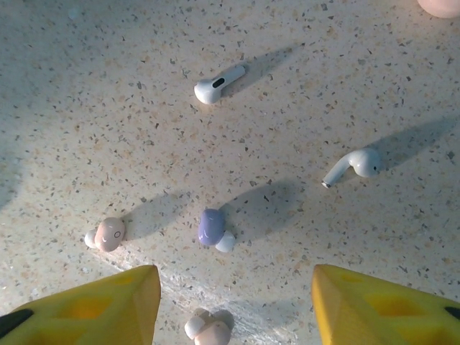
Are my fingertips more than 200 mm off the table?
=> No.
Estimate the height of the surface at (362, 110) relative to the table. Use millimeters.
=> 0
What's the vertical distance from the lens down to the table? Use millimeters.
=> 170
